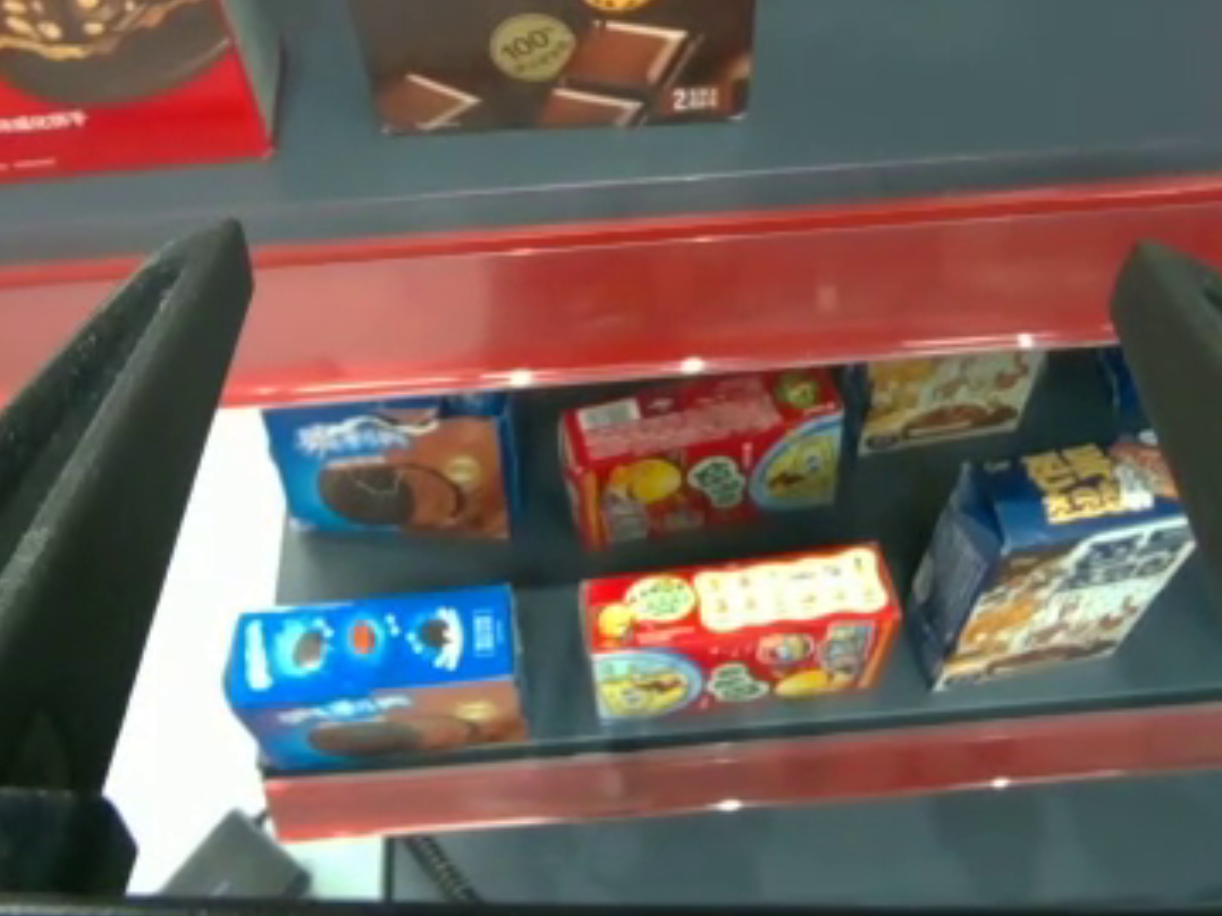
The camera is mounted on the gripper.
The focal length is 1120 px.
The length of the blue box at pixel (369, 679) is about 12cm.
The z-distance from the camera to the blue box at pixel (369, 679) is 47cm.
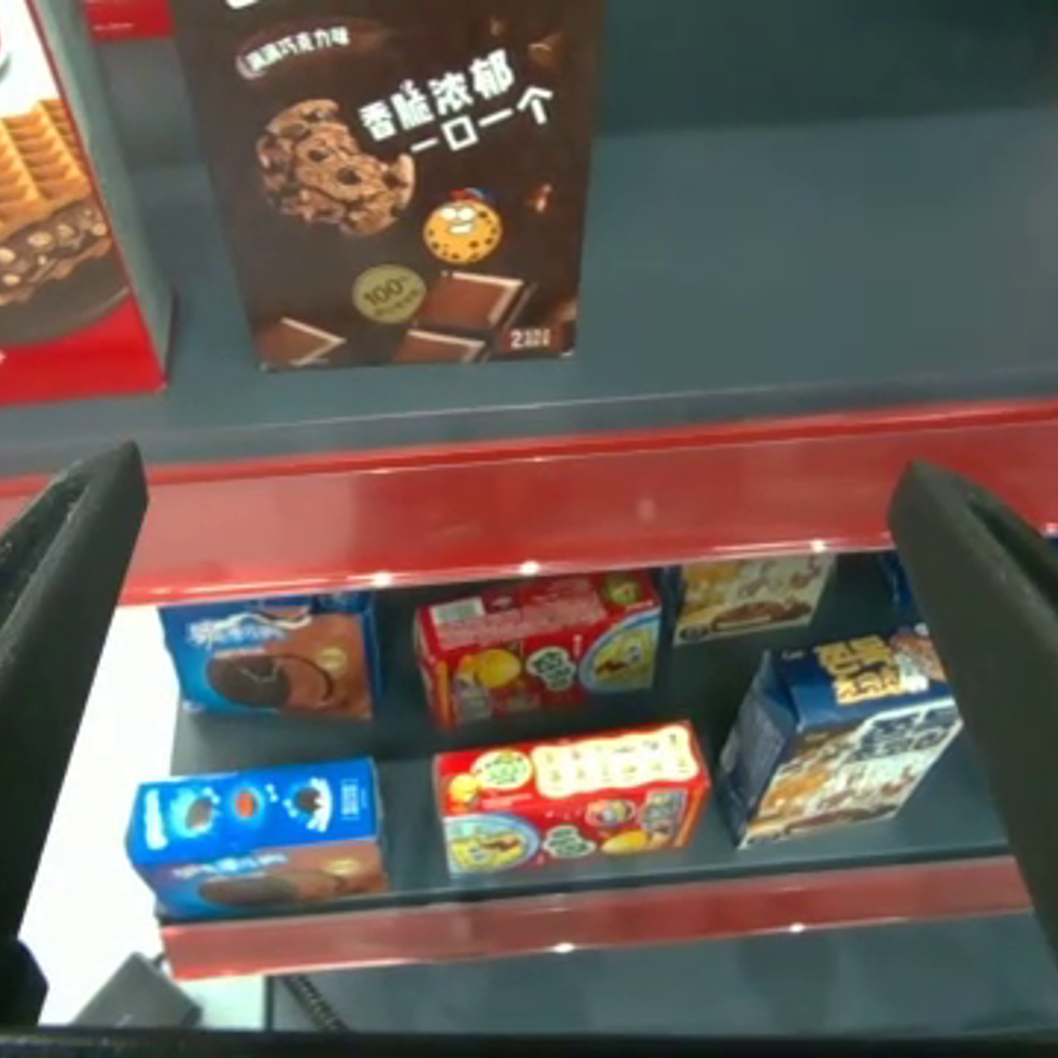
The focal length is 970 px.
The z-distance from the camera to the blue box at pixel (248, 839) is 47cm.
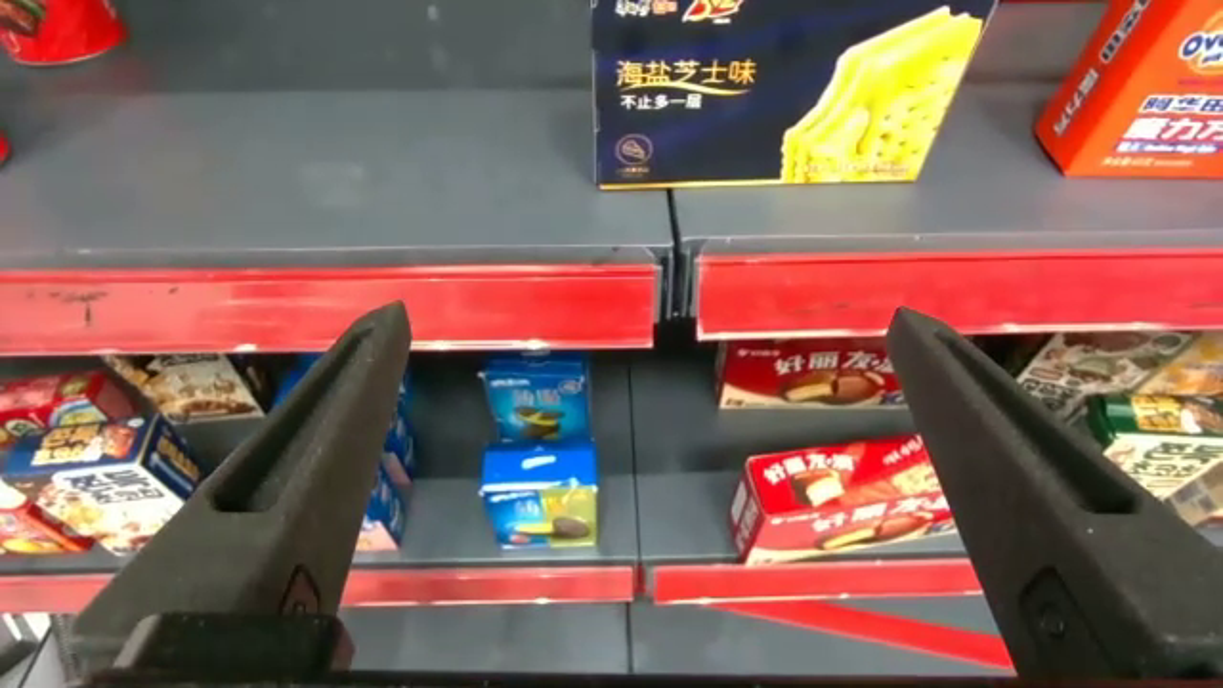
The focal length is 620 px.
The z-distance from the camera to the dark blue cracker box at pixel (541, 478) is 52cm.
